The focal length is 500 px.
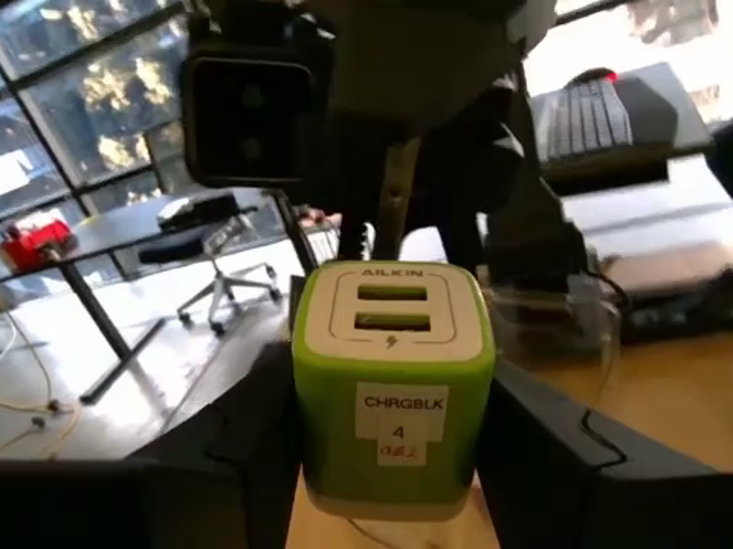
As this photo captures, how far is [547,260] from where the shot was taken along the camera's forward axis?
1.561 feet

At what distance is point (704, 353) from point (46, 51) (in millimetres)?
4160

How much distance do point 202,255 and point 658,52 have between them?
276.6 cm

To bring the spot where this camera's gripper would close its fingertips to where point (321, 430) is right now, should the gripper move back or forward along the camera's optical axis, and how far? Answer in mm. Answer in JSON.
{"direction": "back", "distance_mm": 28}

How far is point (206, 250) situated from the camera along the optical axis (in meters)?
2.64

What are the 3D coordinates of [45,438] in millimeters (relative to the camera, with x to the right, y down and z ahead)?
(-1629, 832, 2378)

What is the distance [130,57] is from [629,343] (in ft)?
12.06

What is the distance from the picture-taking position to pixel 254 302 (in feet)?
9.85

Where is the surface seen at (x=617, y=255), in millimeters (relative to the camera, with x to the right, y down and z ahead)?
(324, -24, 659)

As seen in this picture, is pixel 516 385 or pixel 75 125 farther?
pixel 75 125

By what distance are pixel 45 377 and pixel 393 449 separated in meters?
3.60

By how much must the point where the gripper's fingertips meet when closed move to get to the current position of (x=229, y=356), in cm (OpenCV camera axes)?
(-71.8, 40.6, 242.3)

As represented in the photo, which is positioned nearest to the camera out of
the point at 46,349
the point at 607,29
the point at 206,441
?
the point at 206,441

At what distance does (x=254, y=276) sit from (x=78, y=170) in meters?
1.79

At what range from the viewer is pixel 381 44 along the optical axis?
94mm

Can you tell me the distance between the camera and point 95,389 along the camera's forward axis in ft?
8.61

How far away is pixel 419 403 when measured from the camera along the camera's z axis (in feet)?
0.26

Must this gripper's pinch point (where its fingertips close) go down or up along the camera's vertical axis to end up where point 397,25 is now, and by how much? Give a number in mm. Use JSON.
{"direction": "up", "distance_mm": 66}

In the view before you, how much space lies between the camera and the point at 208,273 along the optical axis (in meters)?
3.52

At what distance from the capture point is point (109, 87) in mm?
3386

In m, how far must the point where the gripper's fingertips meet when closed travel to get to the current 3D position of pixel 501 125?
0.10

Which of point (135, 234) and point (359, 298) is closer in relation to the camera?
point (359, 298)

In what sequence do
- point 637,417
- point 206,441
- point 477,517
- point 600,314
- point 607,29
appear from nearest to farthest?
point 206,441
point 477,517
point 637,417
point 600,314
point 607,29

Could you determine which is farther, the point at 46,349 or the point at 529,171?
the point at 46,349

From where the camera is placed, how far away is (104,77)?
3353mm

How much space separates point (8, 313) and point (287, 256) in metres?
2.93

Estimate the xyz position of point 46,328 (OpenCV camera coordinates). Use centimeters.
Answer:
(-255.0, 43.2, 375.7)
